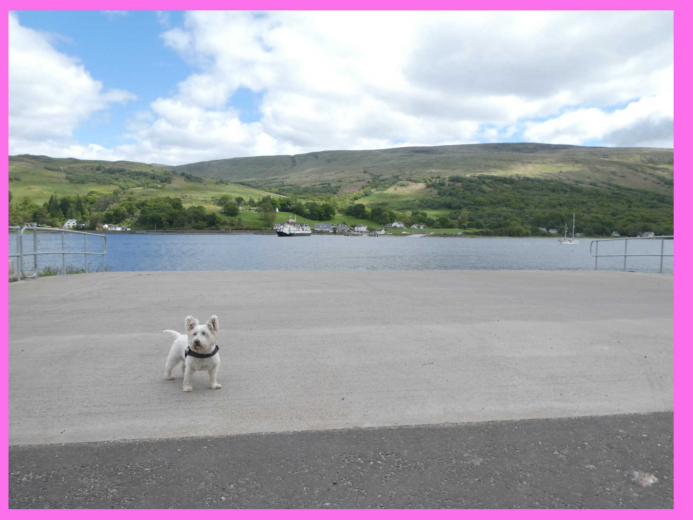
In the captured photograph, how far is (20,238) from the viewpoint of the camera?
10109mm

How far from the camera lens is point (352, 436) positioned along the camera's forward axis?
308 cm

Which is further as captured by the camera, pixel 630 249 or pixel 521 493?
pixel 630 249

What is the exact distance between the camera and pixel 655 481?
2.54 m

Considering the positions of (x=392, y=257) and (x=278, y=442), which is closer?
(x=278, y=442)

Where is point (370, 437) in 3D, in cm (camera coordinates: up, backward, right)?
(-112, -306, 15)

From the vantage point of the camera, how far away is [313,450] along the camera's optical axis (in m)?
2.87

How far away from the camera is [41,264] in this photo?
85.1ft

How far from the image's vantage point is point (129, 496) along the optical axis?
238 cm

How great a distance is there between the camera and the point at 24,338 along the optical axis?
5383 mm

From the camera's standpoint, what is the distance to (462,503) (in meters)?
2.34

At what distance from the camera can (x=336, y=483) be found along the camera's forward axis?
251cm

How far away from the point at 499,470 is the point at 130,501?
1.90m

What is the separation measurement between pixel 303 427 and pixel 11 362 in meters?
3.15

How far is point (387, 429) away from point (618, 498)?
4.38 ft

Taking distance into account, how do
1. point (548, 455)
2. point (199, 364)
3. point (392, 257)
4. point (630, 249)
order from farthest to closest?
point (630, 249)
point (392, 257)
point (199, 364)
point (548, 455)

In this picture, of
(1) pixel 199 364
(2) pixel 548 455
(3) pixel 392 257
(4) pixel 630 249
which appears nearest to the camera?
(2) pixel 548 455

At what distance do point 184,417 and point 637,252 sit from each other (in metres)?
83.2

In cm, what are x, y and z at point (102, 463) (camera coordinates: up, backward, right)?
(-114, -273, -137)

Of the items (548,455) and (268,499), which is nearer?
(268,499)

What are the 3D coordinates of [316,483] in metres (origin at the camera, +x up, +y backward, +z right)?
(-1.15, -2.50, -0.15)

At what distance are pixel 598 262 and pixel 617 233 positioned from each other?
34.9 meters

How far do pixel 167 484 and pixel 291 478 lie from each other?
636mm
